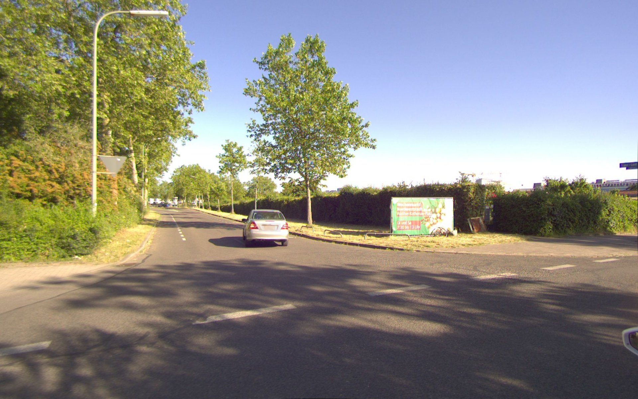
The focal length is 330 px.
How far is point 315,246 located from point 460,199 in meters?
9.82

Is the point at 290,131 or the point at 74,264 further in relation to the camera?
the point at 290,131

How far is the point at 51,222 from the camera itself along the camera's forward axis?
358 inches

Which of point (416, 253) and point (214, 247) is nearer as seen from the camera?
point (416, 253)

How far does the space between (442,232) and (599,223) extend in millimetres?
10661

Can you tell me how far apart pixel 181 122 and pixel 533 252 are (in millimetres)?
27184

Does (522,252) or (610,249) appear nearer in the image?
(522,252)

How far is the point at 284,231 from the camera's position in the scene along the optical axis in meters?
11.9

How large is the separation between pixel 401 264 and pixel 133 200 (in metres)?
22.2

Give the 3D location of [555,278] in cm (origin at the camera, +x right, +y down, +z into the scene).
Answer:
(494, 154, 690)

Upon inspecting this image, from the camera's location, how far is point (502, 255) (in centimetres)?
1022

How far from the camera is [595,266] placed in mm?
8493

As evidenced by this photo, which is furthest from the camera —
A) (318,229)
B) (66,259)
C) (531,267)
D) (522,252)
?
(318,229)

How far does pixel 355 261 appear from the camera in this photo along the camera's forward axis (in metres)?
9.03

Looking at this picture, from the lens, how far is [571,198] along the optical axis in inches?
691

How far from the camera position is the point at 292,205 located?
40928 mm

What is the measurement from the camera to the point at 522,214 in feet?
57.3

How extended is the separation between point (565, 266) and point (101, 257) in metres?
12.7

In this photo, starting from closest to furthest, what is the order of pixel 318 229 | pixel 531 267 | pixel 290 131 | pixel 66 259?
pixel 531 267 → pixel 66 259 → pixel 318 229 → pixel 290 131

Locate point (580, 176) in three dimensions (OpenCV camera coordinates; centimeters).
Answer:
(2511, -239, 3168)

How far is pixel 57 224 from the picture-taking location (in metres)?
9.15

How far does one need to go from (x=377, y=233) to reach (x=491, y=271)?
867 centimetres

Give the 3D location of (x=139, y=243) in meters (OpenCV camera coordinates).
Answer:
(-7.02, 1.54, 12.60)
